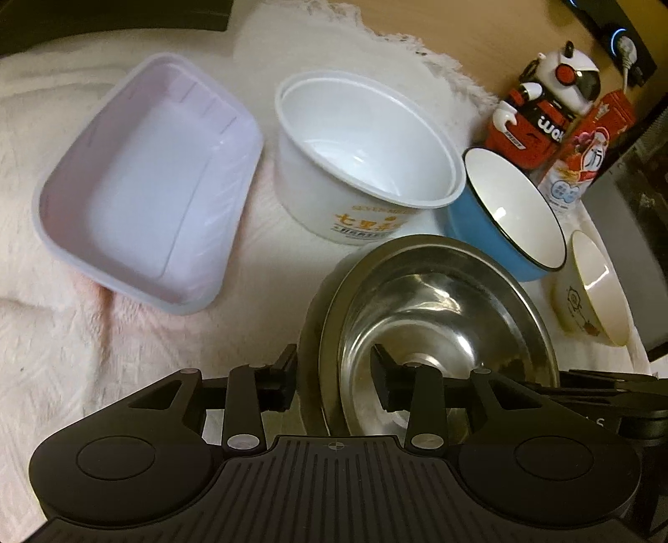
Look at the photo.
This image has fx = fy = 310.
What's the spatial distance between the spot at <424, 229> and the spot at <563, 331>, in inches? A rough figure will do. Somewhere around 9 in.
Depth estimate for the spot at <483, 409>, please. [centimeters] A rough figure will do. Somewhere near 7 cm.
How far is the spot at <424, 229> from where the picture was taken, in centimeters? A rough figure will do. That's 28 cm.
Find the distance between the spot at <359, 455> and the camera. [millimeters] Approximately 56 mm.
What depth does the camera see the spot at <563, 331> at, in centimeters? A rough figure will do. Looks like 29 cm.
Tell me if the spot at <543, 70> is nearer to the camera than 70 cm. yes
